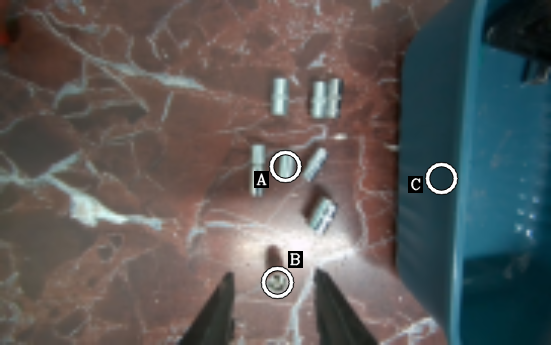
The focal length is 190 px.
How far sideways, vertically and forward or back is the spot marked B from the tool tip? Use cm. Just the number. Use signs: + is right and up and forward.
(0.2, -5.0, 3.5)
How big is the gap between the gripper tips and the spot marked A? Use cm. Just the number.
7.4
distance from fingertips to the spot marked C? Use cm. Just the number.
10.8
